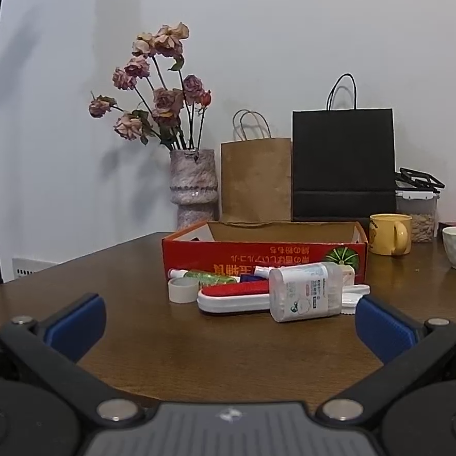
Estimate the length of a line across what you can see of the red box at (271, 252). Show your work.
Physical size ≈ 32.9 cm
Endpoints: (162, 252), (367, 252)
Size in pixels = 367 − 162 = 205 px
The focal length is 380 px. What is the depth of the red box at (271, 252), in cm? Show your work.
Distance from the camera = focal length × physical size ÷ size in pixels = 380 × 32.9 ÷ 205 = 61.0 cm
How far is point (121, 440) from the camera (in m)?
0.05
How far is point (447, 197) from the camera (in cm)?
91.9
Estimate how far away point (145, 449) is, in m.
0.05
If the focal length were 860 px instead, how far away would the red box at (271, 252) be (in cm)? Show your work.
Distance from the camera = focal length × physical size ÷ size in pixels = 860 × 32.9 ÷ 205 = 138.0 cm
